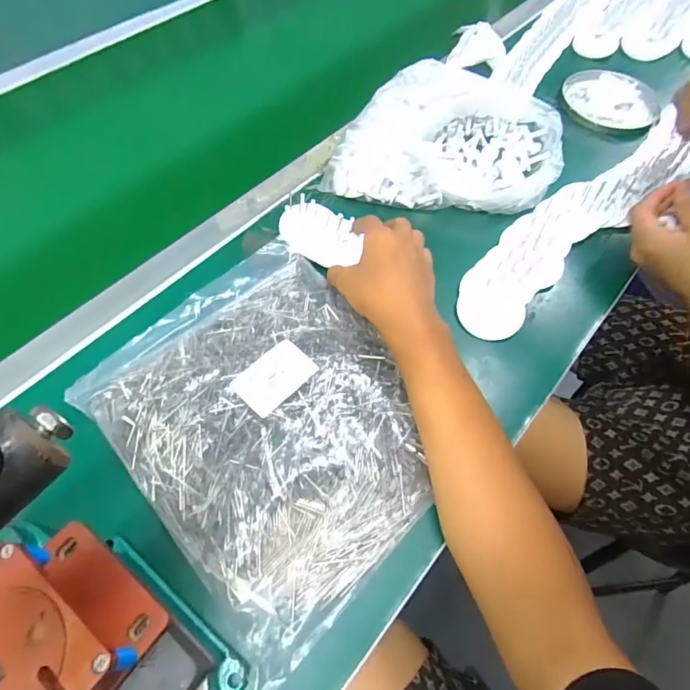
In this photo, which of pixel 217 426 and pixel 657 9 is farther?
pixel 657 9

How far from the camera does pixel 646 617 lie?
3.371 ft

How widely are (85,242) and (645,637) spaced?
54.02 inches

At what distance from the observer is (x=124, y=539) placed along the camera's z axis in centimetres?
33.3

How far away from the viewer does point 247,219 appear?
49.7 cm

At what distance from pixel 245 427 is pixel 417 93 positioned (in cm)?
45.7

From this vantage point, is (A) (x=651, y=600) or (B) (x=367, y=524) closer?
(B) (x=367, y=524)

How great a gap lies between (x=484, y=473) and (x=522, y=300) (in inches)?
7.67

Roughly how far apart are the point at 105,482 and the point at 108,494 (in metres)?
0.010

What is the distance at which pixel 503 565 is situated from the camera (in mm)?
302

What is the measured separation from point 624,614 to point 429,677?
37.31 inches

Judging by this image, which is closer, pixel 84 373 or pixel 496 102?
pixel 84 373

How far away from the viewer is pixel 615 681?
24.6 cm

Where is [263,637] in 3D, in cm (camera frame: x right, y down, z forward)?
(-5.4, 19.5, 29.9)

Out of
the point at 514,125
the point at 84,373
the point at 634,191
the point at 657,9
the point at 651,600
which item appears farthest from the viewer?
the point at 651,600

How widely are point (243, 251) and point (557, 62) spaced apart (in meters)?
0.550

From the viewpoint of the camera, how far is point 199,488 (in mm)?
331

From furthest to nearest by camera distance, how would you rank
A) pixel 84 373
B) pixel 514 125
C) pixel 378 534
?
pixel 514 125 → pixel 84 373 → pixel 378 534

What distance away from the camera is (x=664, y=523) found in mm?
478

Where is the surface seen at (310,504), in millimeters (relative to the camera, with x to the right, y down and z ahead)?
(-26, 119, 336)

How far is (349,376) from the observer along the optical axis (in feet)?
1.204

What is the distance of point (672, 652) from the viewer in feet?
3.321

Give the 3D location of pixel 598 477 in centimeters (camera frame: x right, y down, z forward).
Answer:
(26.3, 13.8, 46.7)
